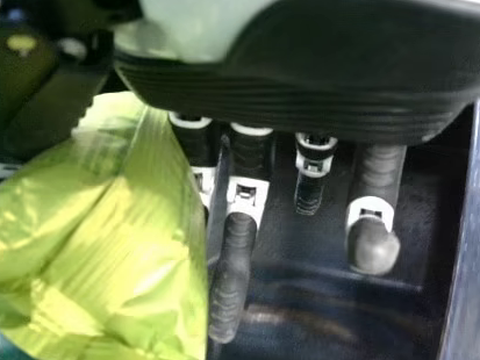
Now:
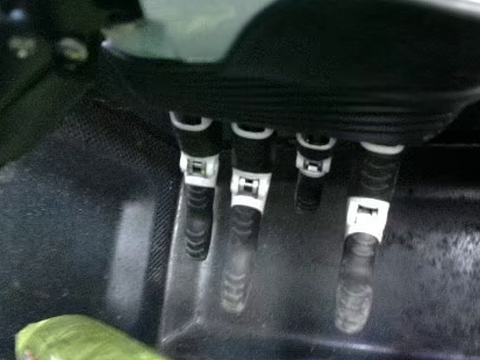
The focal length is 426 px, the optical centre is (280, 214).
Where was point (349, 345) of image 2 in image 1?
[330, 271]
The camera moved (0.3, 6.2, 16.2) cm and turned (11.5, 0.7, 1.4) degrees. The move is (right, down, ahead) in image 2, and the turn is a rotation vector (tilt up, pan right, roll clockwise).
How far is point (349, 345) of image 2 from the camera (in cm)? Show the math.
In image 1: (330, 271)
Lens distortion: too large to triangulate
Depth ~ 31.6 cm
